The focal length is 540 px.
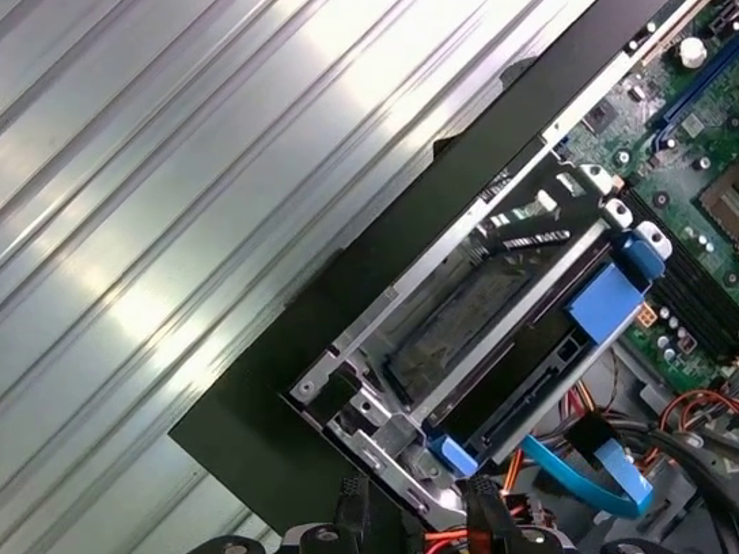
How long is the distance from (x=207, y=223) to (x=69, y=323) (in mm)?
108

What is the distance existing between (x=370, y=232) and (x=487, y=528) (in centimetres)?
10.0

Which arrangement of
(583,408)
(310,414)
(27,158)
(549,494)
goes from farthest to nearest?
(549,494)
(27,158)
(583,408)
(310,414)

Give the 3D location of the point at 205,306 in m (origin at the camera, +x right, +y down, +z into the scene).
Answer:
(-0.107, 0.019, 0.353)

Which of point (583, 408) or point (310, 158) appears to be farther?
point (310, 158)

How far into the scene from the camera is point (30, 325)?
0.344 m

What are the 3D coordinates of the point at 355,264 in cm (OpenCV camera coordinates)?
(-0.5, -0.4, 18.2)

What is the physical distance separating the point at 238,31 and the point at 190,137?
7.5 centimetres

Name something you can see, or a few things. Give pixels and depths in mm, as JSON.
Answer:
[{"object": "disk", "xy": [535, 374], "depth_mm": 210}]

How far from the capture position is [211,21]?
1.148ft

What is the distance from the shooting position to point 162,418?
35.0cm

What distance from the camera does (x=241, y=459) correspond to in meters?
0.180

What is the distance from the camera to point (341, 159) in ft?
1.181

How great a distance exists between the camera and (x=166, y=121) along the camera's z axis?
0.349 meters

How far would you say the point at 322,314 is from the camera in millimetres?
181

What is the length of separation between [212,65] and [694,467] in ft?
1.252

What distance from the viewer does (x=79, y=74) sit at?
13.48 inches
